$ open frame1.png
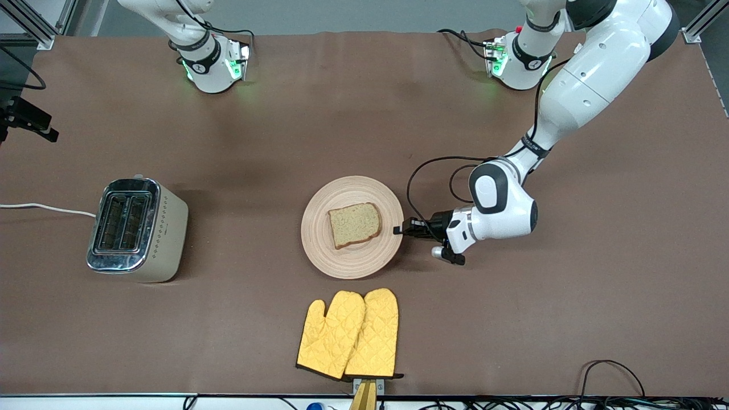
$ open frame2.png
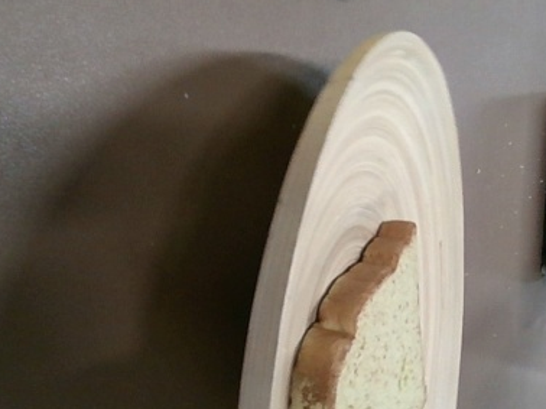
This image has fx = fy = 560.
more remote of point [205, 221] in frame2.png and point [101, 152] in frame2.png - Point [205, 221] in frame2.png.
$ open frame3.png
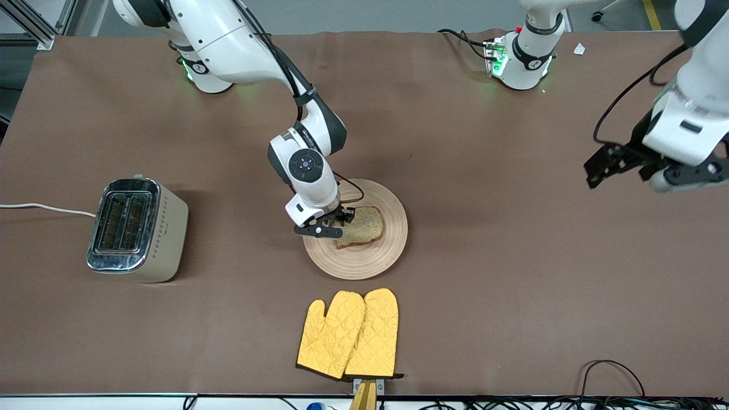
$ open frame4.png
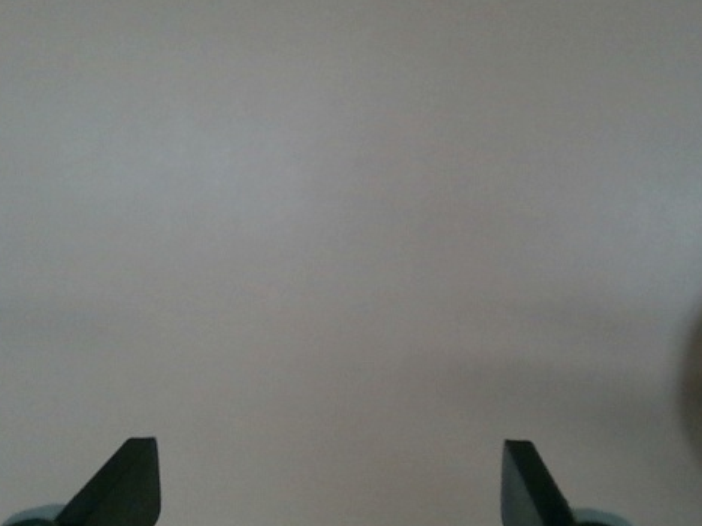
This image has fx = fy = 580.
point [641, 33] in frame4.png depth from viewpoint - 568 millimetres.
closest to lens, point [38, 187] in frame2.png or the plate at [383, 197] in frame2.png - Point [38, 187] in frame2.png.
